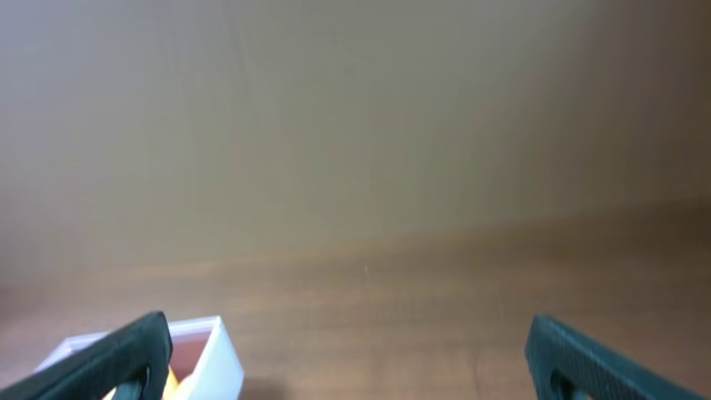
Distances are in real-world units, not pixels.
The point at (217, 29) lies at a distance from the point at (221, 368) of about 19.2 inches.
Of the pair the point at (64, 219) and the point at (217, 29), the one farther out is the point at (64, 219).
The nearer to the camera, of the point at (341, 311) and the point at (248, 108), is the point at (341, 311).
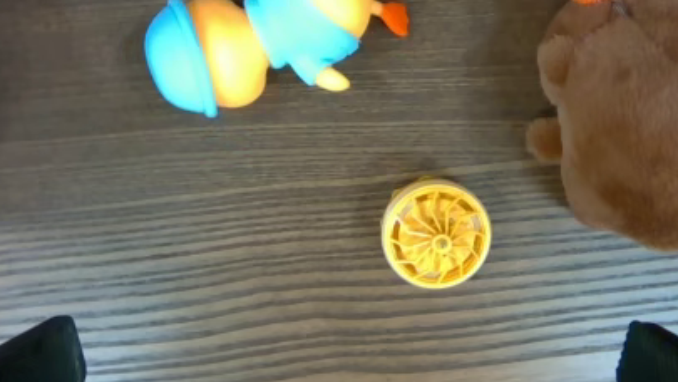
The point at (365, 139) lies at a distance from the point at (340, 116) of about 0.7 inches.
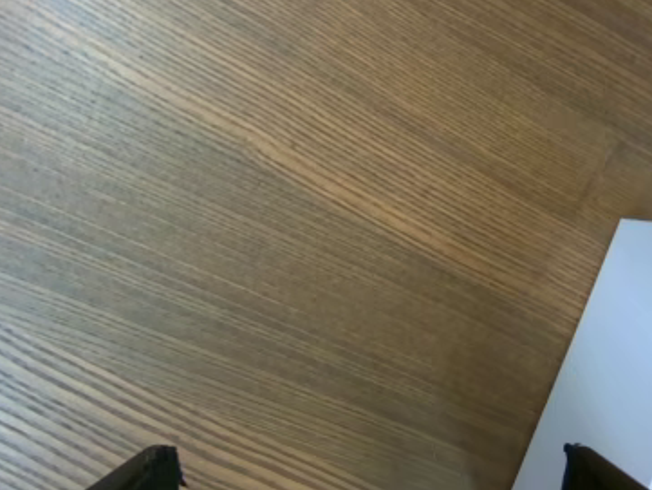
The point at (248, 17) lies at a distance from the point at (645, 75) of about 7.9 inches.
